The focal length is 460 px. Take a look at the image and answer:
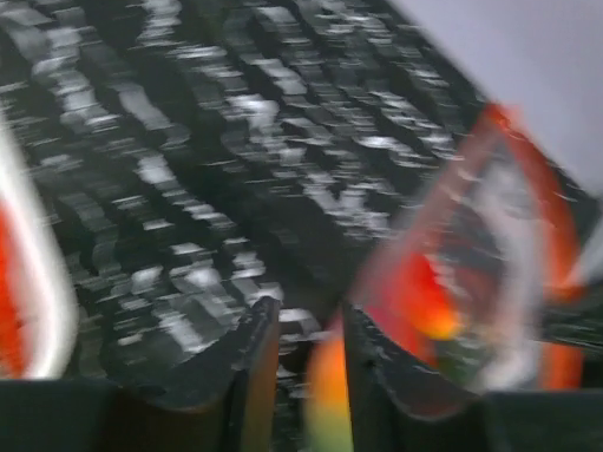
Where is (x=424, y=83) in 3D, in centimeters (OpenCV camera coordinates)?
(15.0, -17.4, 56.5)

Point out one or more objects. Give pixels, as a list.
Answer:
- bag (493, 247)

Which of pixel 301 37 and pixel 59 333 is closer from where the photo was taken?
pixel 59 333

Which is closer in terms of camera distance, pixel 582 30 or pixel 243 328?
pixel 243 328

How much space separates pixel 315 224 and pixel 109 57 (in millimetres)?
259

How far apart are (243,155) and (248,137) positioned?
0.070ft

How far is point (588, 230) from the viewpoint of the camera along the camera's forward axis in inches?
22.26

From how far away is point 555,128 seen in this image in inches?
23.51

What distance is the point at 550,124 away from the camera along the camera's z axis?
597 millimetres

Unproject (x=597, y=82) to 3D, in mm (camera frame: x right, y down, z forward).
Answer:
(358, -174, 548)

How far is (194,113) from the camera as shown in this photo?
1.529 ft

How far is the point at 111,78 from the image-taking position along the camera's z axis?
1.491 ft

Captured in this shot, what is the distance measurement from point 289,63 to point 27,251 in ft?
1.065

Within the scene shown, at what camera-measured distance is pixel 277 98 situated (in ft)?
1.636

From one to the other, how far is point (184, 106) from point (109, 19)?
0.118m

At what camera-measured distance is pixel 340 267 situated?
0.453m

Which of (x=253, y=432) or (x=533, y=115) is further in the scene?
(x=533, y=115)

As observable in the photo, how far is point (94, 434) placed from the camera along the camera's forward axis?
3.2 centimetres
